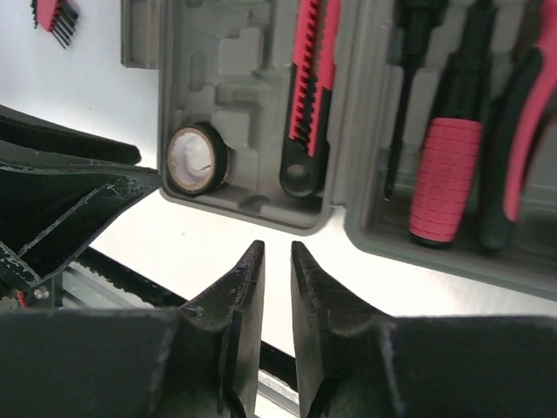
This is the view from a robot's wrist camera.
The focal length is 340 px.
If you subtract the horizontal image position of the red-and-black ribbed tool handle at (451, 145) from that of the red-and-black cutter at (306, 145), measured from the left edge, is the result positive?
no
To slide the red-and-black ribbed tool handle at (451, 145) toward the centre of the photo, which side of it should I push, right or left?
right
